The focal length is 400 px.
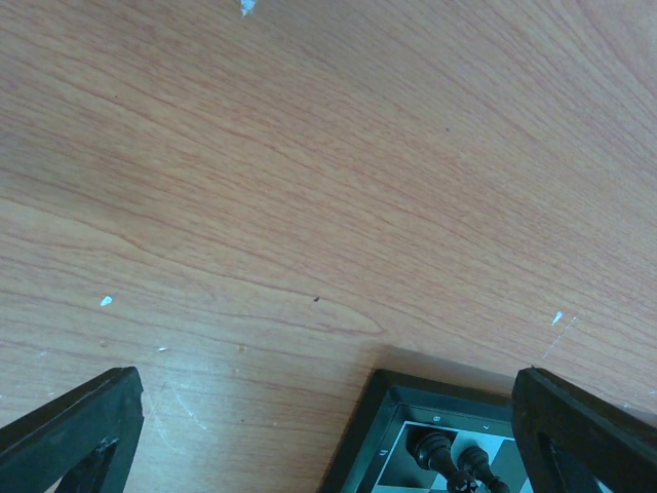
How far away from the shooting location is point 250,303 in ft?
0.495

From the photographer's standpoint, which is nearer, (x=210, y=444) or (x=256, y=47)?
(x=256, y=47)

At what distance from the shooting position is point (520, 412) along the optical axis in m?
0.091

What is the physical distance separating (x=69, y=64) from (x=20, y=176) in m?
0.035

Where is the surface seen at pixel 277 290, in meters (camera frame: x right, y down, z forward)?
(-0.018, 0.016, 0.153)

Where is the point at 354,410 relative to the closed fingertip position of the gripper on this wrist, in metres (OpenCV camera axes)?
(0.013, 0.039, 0.086)

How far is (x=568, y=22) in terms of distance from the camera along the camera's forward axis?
0.166 m

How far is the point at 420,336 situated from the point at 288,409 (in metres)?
0.067

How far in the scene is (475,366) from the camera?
0.201 m

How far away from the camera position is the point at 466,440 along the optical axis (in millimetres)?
188

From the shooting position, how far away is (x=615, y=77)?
18.2 centimetres

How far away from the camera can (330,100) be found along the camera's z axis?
141 mm

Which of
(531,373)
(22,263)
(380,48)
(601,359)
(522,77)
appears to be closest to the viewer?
(531,373)

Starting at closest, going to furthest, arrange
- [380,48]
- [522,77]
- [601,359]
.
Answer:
[380,48] → [522,77] → [601,359]

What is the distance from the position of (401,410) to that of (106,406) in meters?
0.123

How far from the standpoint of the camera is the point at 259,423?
0.545ft

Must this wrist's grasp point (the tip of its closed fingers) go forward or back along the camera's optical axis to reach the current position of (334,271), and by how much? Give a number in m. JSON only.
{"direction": "forward", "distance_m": 0.064}

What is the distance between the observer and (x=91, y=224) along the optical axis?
12.6cm

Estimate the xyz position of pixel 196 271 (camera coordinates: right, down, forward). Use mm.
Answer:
(-45, 8, 141)

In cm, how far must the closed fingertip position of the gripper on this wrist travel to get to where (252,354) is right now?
6.8

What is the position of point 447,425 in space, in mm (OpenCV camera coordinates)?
(56, 80, 181)

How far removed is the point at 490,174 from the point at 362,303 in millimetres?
78

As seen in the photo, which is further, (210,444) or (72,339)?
(210,444)

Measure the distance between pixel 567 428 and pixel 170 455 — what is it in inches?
5.59

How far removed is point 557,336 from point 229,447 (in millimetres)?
177

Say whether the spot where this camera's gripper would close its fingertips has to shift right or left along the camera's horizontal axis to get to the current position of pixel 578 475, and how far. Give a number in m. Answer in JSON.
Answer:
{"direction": "right", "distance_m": 0.049}

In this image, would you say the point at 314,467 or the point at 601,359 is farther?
the point at 601,359
